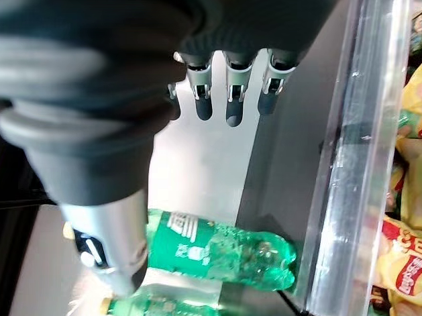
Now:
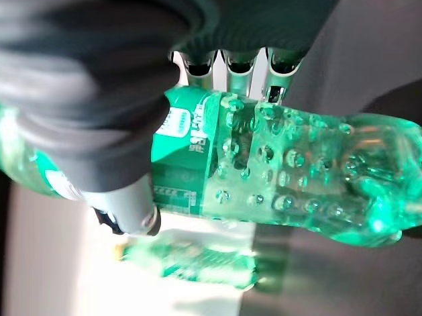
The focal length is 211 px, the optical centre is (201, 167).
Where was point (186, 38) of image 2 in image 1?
on the gripper
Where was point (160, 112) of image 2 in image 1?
on the gripper
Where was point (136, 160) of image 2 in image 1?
on the gripper
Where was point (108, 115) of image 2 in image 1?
on the gripper
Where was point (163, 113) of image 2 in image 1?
on the gripper
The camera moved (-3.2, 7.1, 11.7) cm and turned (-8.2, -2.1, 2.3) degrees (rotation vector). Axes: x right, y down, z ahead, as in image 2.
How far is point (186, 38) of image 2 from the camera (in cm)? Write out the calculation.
Same point in image 1: it moves with the camera, so can't triangulate
Depth ≈ 5.7 cm
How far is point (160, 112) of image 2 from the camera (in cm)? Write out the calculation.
Same point in image 1: it moves with the camera, so can't triangulate
Depth ≈ 6.5 cm
